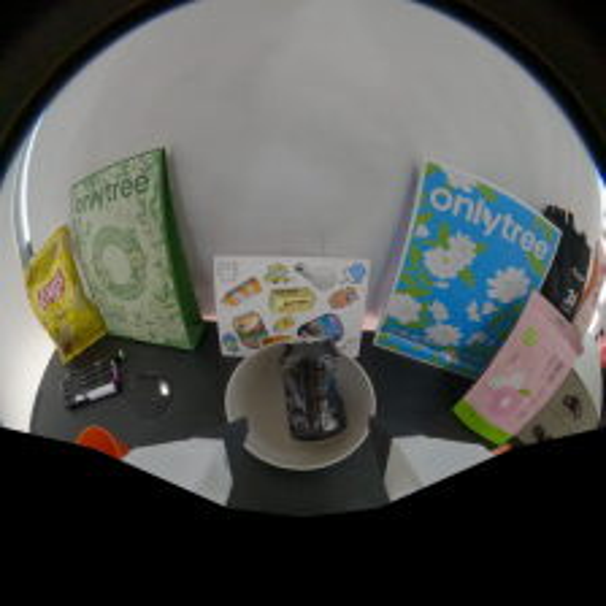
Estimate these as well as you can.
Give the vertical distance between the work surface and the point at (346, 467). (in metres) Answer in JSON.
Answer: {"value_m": 0.000}
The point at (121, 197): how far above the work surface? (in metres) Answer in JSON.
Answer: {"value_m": 0.242}
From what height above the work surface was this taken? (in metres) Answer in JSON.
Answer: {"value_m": 0.283}
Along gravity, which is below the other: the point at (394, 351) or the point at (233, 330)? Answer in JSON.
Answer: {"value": "point at (394, 351)"}
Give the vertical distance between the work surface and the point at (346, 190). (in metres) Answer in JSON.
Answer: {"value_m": 0.226}
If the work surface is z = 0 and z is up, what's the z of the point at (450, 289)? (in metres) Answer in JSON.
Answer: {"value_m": 0.142}
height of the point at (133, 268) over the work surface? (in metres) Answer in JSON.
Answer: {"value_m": 0.143}
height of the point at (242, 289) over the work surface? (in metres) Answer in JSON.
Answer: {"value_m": 0.098}
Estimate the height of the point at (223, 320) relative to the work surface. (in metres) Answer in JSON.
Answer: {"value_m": 0.056}
